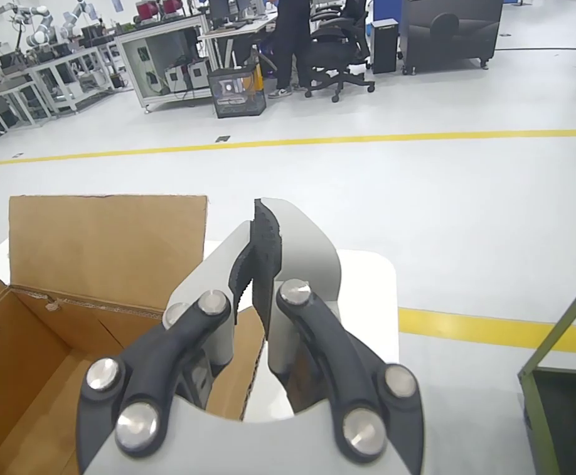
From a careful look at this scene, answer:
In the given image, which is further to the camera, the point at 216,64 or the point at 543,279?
the point at 216,64

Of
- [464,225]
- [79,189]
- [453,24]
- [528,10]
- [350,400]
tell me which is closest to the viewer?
[350,400]

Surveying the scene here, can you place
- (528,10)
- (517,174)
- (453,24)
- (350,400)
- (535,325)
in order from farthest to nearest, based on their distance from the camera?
(528,10) > (453,24) > (517,174) > (535,325) > (350,400)

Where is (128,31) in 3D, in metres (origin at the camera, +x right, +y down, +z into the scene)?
(-1.731, -2.229, 2.929)

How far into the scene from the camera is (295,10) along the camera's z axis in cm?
237.7

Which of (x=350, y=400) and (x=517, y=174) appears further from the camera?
(x=517, y=174)

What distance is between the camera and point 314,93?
297.0 cm

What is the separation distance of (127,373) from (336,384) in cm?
4.9

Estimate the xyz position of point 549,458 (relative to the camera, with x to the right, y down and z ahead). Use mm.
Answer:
(575, 484, 658)

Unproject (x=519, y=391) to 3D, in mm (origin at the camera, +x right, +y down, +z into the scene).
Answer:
(653, 436, 873)

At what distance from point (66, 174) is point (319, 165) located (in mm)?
2193

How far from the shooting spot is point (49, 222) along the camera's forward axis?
1.079ft

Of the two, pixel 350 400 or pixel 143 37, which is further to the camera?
pixel 143 37

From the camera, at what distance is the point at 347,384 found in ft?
0.22

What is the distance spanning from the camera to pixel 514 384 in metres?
0.89

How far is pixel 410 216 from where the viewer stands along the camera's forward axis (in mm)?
1469

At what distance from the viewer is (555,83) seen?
7.670ft

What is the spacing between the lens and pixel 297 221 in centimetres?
11.3

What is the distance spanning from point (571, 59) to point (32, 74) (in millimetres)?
6137

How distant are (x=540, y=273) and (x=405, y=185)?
722 mm

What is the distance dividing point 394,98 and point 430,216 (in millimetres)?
1560

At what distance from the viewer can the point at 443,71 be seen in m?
2.85

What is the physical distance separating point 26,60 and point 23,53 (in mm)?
123
